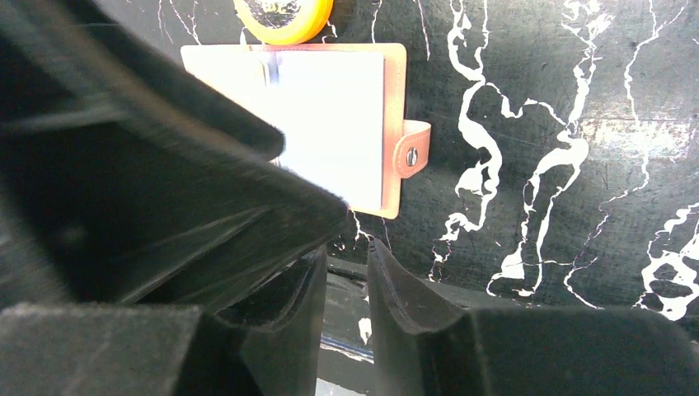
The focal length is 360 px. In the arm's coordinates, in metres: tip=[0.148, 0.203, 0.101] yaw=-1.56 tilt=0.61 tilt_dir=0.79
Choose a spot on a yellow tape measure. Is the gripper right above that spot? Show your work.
Yellow tape measure: at (283, 21)
Going straight down, the gripper lands at: (409, 175)
Gap right in the image ≈ -0.069 m
Gap up in the image ≈ 0.086 m
Image right, in the arm's axes = (cos(yaw), sin(yaw)) = (cos(-1.56), sin(-1.56)) = (0.011, -1.000)
Image up, in the arm's axes = (-sin(yaw), cos(yaw)) = (1.000, 0.011)
Move = gap right × image right + gap up × image up = -0.069 × (0.011, -1.000) + 0.086 × (1.000, 0.011) = (0.085, 0.070) m
New position = tip + move = (0.148, 0.203) + (0.085, 0.070) = (0.233, 0.273) m
Length of the move = √(0.085² + 0.070²) = 0.110 m
Lined up (within 0.02 m)? 0.110 ≥ 0.02, so no
